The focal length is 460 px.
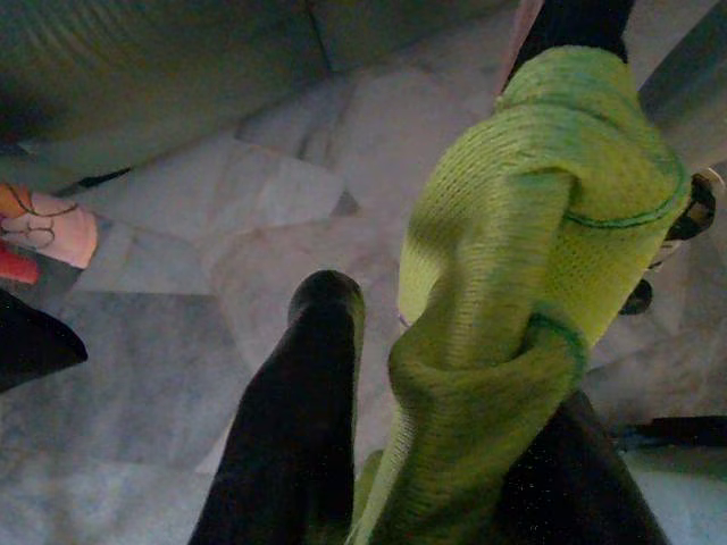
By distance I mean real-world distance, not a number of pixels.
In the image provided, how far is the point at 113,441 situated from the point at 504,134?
909mm

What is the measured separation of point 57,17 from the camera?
543mm

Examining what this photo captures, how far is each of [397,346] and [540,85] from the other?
0.041 metres

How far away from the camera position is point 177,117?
77.3 cm

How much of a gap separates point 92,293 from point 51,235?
0.405 m

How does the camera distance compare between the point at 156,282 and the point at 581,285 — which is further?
the point at 156,282

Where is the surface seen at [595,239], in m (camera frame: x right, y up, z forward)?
(0.036, 0.005, 0.071)

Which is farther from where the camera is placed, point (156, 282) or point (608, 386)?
point (156, 282)

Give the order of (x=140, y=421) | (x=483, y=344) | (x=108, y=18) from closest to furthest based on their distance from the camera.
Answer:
1. (x=483, y=344)
2. (x=108, y=18)
3. (x=140, y=421)

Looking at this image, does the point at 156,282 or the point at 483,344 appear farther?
the point at 156,282

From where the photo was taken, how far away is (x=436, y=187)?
0.258ft

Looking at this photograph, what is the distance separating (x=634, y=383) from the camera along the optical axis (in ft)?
2.092

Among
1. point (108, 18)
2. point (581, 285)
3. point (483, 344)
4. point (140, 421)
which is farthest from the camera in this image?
point (140, 421)

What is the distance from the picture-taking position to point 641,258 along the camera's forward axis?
0.076 meters

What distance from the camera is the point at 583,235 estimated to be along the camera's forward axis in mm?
71

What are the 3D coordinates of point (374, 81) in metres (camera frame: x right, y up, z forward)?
(0.018, 0.364, 0.878)

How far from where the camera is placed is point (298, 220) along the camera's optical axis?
2.697 ft

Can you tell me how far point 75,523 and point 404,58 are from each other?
1005mm

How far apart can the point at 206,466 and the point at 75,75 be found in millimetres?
595

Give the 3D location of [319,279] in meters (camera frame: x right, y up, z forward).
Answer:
(-0.009, -0.002, 0.090)

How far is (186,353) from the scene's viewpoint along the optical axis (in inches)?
31.47

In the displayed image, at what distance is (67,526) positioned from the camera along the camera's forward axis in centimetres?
76.5

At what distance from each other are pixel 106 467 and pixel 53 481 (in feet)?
0.344
